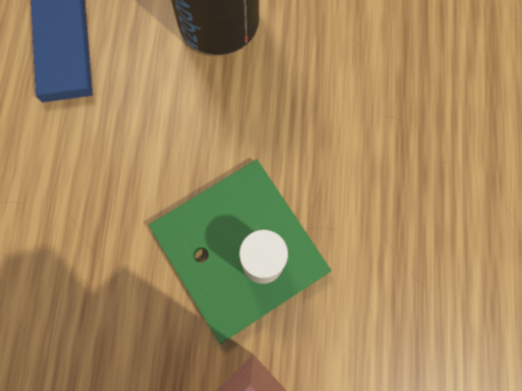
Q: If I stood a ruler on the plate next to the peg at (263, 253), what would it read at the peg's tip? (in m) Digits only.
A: 0.042
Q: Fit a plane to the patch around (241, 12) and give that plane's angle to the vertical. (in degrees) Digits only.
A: 0
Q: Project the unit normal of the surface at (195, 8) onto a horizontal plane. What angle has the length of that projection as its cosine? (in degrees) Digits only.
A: 0
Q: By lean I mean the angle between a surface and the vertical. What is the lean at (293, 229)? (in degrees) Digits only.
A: 90
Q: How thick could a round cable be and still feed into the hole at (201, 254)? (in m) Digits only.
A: 0.009
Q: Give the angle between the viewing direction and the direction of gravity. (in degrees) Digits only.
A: 14
